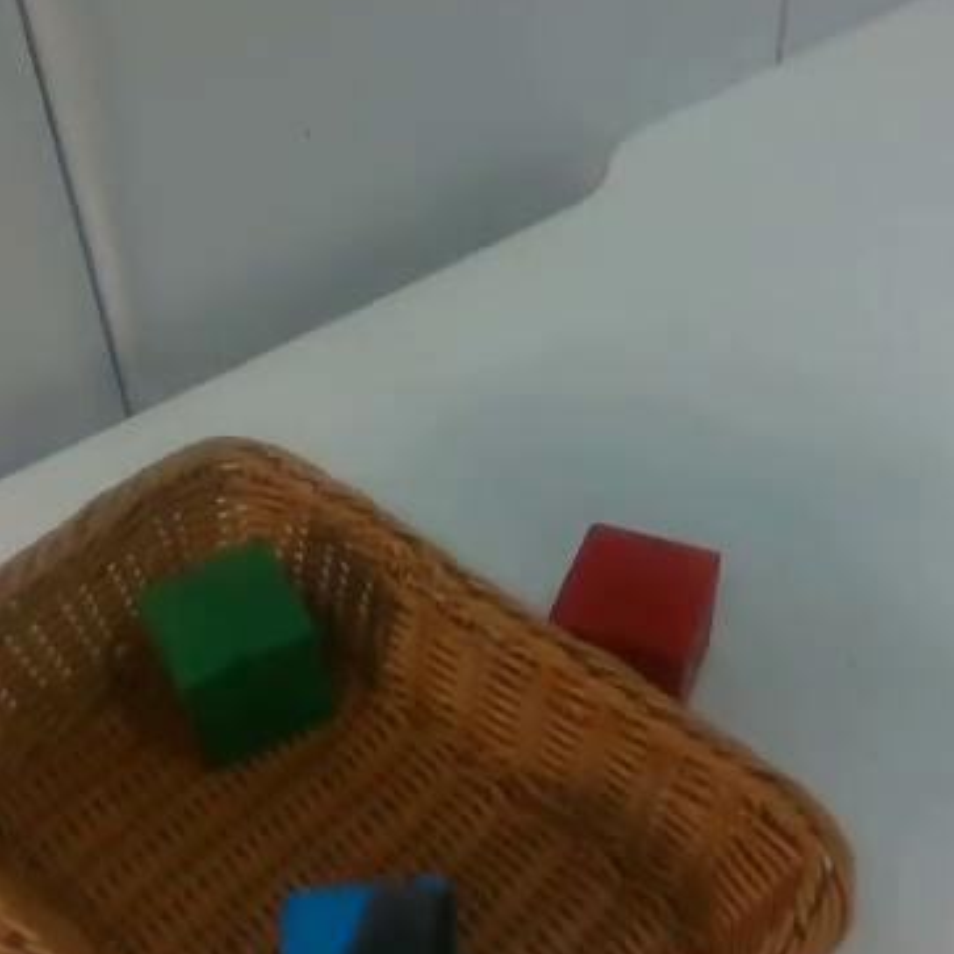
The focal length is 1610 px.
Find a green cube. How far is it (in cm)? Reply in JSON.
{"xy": [232, 653], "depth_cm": 52.7}
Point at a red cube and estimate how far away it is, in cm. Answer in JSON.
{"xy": [637, 603], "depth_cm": 55.0}
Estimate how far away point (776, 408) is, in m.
0.686
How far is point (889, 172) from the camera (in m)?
0.798
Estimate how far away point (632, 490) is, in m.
0.658
